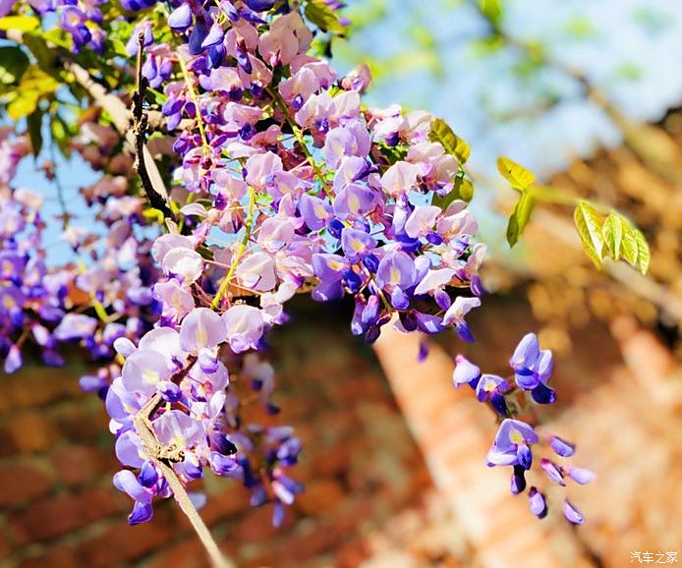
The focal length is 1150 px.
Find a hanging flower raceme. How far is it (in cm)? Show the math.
Location: (522, 431)
Opposite edges: (510, 359), (571, 522)
Size in pixels = sqrt((571 - 510)^2 + (522 - 359)^2) = 174 px
True size: about 8.0 cm
Distance = focal length * true size / size in pixels = 1150 * 8.0 / 174 = 52.9 cm
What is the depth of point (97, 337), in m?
0.744
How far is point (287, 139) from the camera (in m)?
0.558
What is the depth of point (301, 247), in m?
0.523
